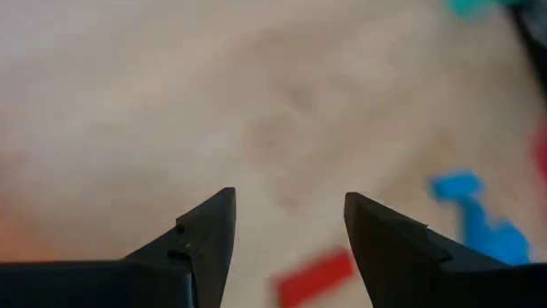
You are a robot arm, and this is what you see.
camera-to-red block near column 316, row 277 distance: 25.1 cm
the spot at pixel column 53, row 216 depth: 17.5 cm
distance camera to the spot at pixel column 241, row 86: 24.4 cm
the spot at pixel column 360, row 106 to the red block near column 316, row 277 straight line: 17.3 cm
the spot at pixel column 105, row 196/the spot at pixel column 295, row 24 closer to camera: the spot at pixel column 105, row 196
